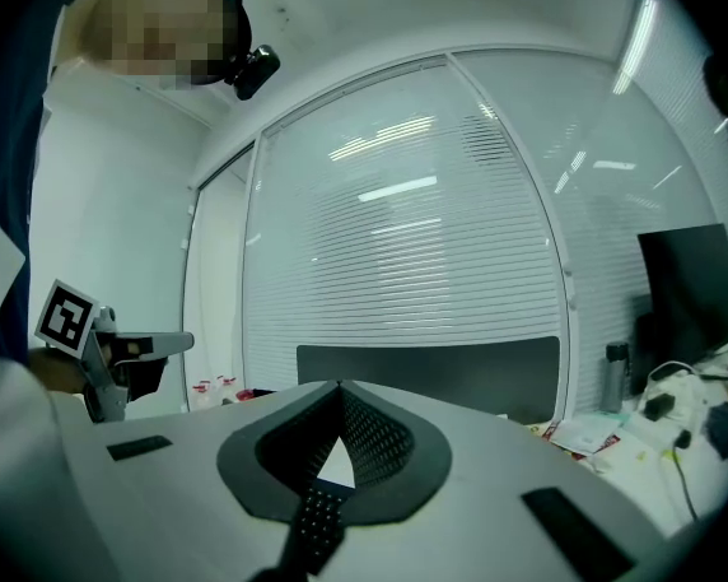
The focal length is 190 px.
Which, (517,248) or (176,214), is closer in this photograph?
(517,248)

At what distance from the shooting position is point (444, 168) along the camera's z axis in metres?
0.562

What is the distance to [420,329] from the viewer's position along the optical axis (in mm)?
548

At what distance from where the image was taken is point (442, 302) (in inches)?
21.06

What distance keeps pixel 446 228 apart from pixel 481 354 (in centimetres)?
36.7

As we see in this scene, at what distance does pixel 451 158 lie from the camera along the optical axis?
55.6 centimetres

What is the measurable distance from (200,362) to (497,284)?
1.749 metres

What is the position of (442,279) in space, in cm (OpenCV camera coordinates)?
(22.7, -3.2, 54.0)

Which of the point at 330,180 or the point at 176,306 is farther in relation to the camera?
the point at 176,306

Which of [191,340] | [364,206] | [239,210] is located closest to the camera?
[191,340]

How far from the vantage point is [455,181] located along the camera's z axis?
0.547 meters

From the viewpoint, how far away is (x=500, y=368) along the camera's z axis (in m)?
0.424

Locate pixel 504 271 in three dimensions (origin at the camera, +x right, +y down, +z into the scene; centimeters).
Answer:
(39.3, -4.9, 47.8)

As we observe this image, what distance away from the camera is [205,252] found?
1.133 m

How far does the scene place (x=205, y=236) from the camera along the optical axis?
1159mm

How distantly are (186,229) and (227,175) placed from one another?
1.973 ft

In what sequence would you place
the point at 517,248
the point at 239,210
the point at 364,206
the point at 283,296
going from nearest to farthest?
1. the point at 517,248
2. the point at 364,206
3. the point at 283,296
4. the point at 239,210

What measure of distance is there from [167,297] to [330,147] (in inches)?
62.26

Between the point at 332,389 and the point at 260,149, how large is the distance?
4.623 ft

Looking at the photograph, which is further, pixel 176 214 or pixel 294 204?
pixel 176 214

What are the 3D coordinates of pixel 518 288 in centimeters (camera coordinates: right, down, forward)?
(42.7, -0.3, 46.0)

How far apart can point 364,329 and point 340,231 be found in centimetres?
35.9

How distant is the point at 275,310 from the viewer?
743 mm
